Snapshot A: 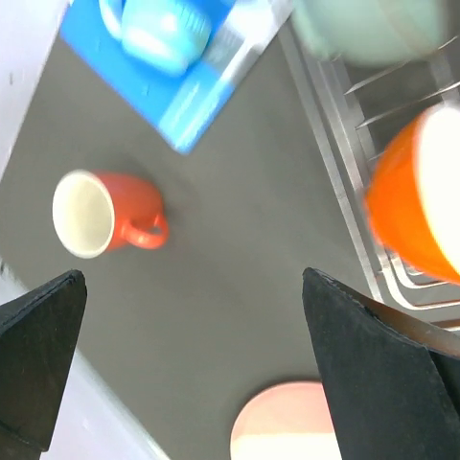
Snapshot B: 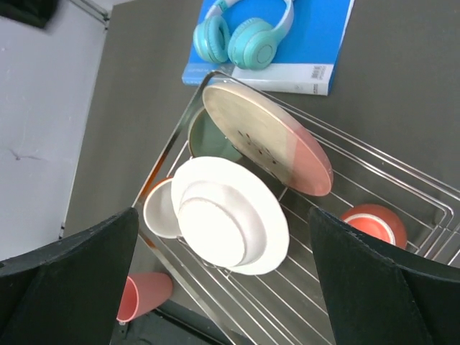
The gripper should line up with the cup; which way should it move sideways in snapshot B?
left

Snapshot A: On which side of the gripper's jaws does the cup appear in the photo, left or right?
left

